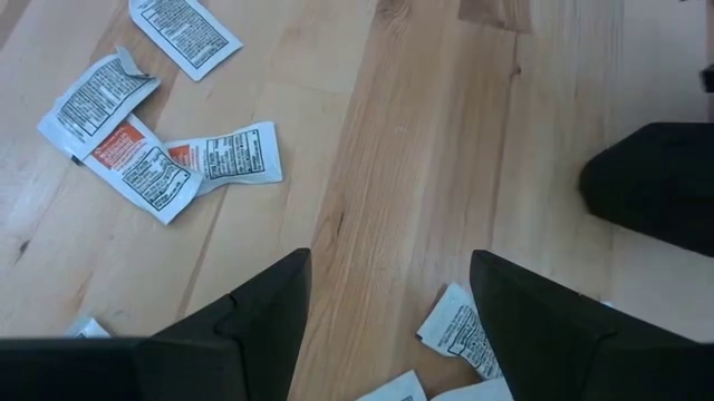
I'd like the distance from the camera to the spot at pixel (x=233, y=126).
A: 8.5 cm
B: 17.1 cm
B

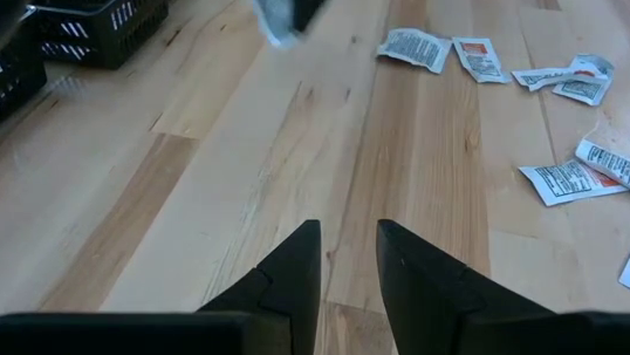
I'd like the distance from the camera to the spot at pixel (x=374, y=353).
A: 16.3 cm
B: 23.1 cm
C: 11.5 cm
A

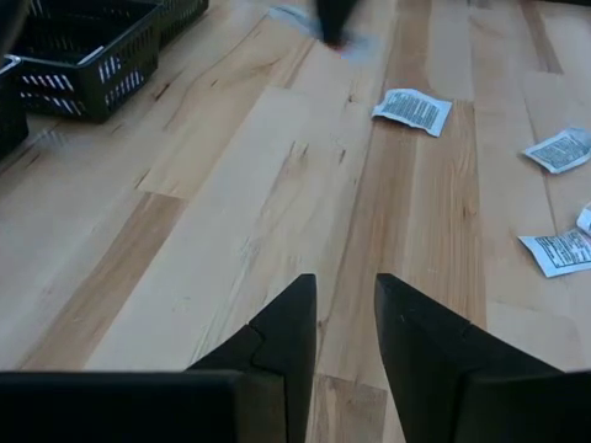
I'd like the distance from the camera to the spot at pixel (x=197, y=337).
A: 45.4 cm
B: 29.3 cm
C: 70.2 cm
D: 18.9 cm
D

